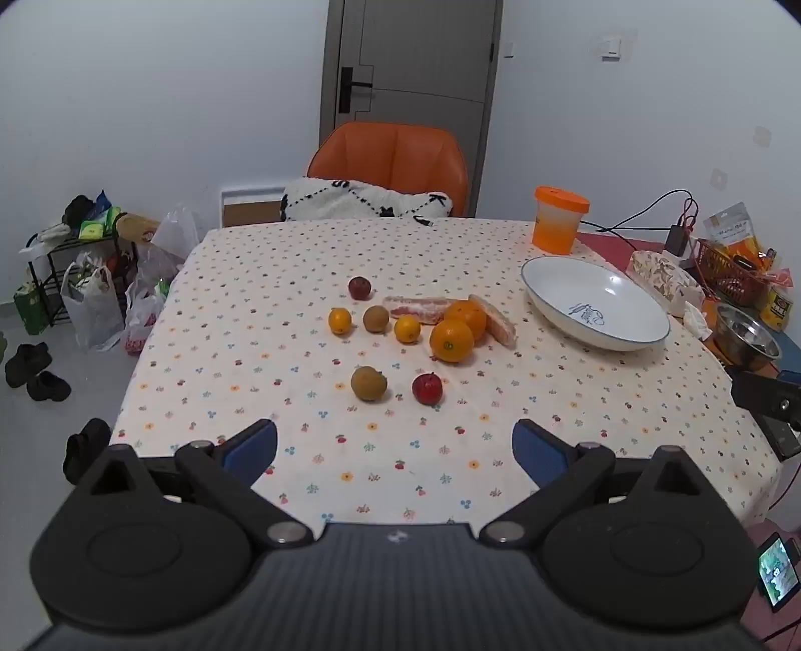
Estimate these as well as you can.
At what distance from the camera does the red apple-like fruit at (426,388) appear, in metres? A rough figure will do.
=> 0.29 m.
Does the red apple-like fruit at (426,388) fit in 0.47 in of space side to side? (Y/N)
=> N.
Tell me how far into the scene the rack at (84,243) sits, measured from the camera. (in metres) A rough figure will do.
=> 1.27 m.
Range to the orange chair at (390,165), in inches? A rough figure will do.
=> 41 in.
